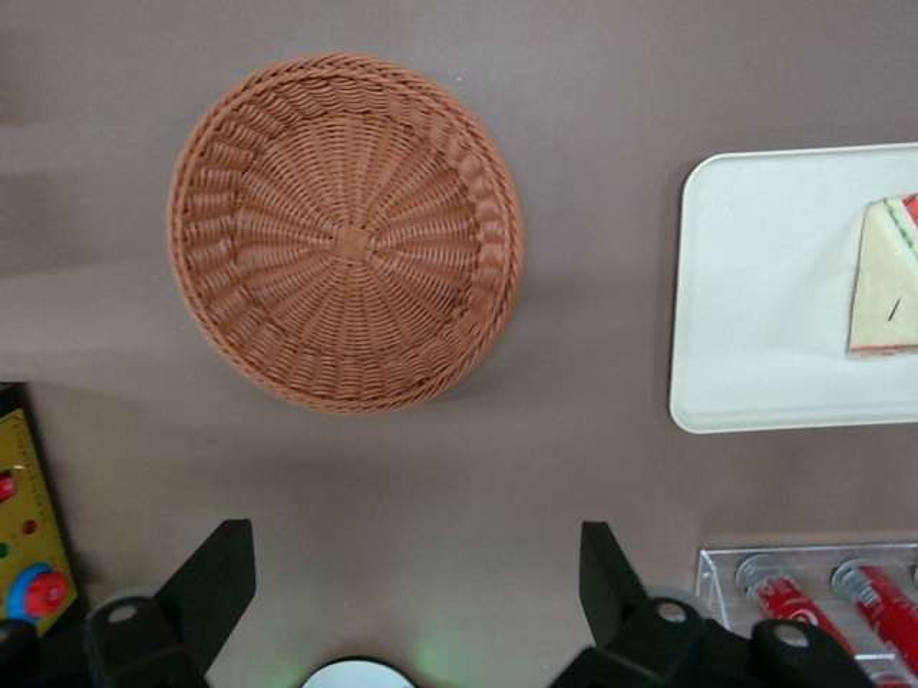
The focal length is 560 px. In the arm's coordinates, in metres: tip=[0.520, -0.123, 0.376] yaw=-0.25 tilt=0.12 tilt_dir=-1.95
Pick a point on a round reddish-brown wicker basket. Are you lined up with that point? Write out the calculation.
Round reddish-brown wicker basket: pixel (344, 231)
Where the gripper would land: (452, 298)
Gap right in the picture ~ -0.094 m
Gap up in the picture ~ 0.061 m
Picture right, in the arm's axes = (cos(yaw), sin(yaw)) = (cos(-0.25), sin(-0.25)) = (0.969, -0.247)
Picture up, in the arm's axes = (-sin(yaw), cos(yaw)) = (0.247, 0.969)
Move = gap right * picture right + gap up * picture up = -0.094 * (0.969, -0.247) + 0.061 * (0.247, 0.969) = (-0.076, 0.082) m
Target = tip + move = (0.520, -0.123) + (-0.076, 0.082) = (0.444, -0.041) m
Length of the move = sqrt((-0.076)**2 + 0.082**2) = 0.112 m
Lined up (within 0.02 m)? 0.112 >= 0.02, so no
